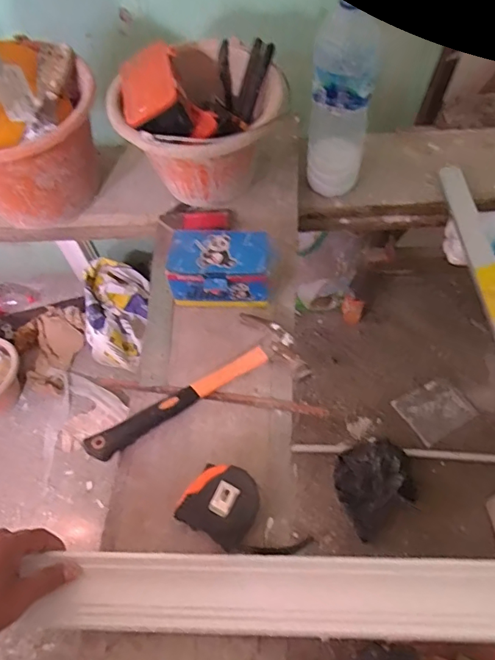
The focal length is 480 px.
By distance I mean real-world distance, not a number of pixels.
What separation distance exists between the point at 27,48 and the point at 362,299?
119.8 cm

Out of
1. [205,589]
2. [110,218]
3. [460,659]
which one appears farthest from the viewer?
[460,659]

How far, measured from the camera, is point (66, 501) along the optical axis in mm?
1398

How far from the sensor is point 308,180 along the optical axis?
2.769ft

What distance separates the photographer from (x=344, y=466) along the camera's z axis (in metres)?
1.312

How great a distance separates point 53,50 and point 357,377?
117.3cm

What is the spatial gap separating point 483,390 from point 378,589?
1.112 m

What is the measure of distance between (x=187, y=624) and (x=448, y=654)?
0.939 m

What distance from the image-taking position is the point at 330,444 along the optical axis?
54.66 inches

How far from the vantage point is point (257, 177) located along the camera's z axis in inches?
32.43

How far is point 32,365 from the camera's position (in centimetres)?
159.1

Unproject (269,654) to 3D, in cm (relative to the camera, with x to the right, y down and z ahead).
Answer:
(2.2, 32.2, 48.3)

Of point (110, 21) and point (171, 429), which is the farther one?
point (110, 21)

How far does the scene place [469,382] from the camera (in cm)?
145.7

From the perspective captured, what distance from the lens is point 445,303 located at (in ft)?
5.302

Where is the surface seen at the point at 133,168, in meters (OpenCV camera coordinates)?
(-0.214, -0.303, 0.911)

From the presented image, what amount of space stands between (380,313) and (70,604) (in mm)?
1346

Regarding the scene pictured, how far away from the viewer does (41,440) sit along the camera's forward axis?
57.39 inches

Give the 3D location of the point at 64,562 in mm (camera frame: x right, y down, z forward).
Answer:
(-190, 242, 504)

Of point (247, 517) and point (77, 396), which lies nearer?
point (247, 517)

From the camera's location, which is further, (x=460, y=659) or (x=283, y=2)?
(x=460, y=659)

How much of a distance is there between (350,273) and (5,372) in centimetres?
108.5

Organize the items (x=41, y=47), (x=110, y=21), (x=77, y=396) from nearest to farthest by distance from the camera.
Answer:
(x=41, y=47) → (x=110, y=21) → (x=77, y=396)
